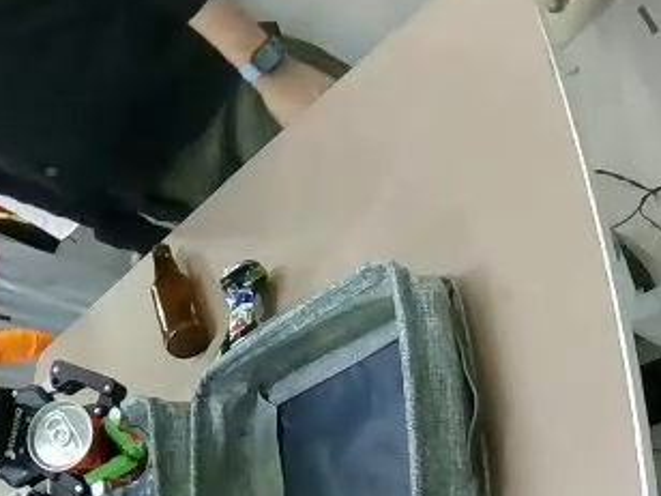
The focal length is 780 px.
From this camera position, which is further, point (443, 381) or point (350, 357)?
point (350, 357)

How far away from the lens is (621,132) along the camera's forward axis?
1563mm

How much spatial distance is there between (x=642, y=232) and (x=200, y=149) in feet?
2.938

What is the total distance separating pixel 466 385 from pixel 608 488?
0.130 meters

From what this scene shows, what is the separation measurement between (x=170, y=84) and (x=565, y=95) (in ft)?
1.873

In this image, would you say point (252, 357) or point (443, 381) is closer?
point (443, 381)

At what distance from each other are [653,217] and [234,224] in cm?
91.0

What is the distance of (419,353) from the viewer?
0.529 metres

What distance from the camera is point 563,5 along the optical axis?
1761 millimetres

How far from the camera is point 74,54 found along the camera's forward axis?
2.987ft

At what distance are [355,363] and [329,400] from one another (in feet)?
0.151

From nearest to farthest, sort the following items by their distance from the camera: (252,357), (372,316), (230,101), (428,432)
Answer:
(428,432), (372,316), (252,357), (230,101)

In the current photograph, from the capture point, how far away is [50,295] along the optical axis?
2341 millimetres

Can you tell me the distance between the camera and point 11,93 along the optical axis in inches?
35.60

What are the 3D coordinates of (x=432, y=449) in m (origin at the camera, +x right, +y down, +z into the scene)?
(0.070, 0.132, 0.500)

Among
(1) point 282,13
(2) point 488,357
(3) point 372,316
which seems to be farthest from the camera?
(1) point 282,13

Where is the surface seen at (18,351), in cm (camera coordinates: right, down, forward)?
(-125.7, 39.8, 292.7)

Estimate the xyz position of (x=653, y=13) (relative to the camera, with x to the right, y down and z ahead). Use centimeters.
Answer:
(71.7, -52.9, 156.9)

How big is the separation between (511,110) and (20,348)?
275.1cm

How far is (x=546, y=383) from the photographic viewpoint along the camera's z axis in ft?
1.705

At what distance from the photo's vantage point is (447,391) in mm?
525

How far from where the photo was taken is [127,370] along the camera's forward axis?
1079mm

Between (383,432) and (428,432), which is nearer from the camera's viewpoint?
(428,432)
